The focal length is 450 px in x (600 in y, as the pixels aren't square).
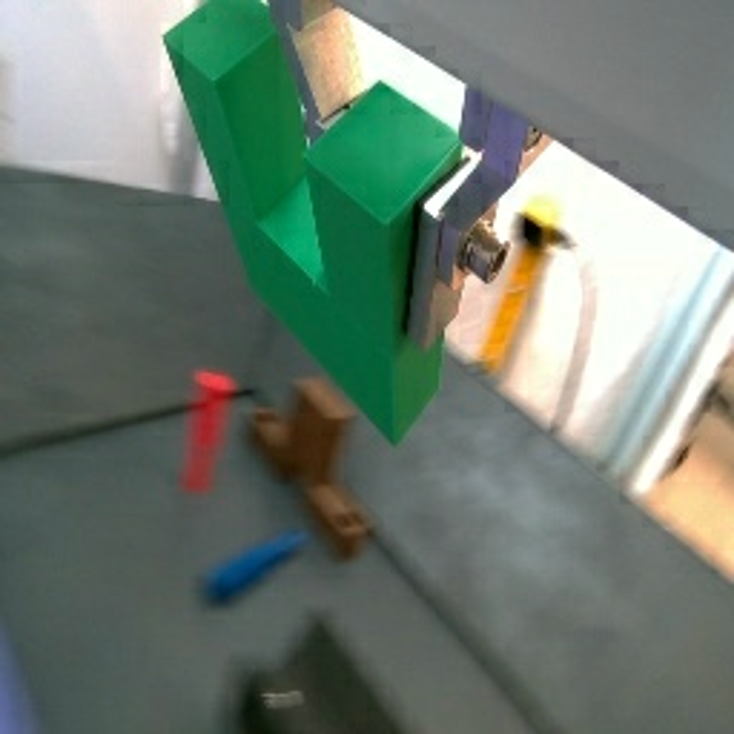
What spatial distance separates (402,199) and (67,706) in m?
0.335

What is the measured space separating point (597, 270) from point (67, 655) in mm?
607

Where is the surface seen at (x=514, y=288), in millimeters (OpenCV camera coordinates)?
(203, -80, 582)

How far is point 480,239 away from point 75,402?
1.549ft

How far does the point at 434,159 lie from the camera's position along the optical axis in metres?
0.114

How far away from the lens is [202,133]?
16.2 centimetres

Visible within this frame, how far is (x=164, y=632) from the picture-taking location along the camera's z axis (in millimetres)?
350

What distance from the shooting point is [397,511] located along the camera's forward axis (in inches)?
20.65

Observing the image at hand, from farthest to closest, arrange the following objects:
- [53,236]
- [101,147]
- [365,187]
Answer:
[101,147], [53,236], [365,187]

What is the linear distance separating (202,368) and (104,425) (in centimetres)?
12.9

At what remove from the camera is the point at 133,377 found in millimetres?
502

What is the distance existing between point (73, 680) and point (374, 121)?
1.118 ft

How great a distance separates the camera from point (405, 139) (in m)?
0.117

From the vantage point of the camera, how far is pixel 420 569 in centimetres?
49.5

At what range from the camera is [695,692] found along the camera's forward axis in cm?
40.3

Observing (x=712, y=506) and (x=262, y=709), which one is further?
(x=712, y=506)

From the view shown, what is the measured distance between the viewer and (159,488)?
0.449 metres

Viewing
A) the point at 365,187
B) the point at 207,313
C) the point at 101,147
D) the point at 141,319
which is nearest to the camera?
the point at 365,187

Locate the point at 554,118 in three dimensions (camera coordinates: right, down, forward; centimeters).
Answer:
(3.1, -3.0, 7.0)

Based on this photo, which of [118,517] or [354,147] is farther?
[118,517]

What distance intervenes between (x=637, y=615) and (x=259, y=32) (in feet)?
1.629

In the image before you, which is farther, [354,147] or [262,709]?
[262,709]

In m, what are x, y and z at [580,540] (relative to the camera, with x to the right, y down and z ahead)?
(0.234, 0.135, 0.470)
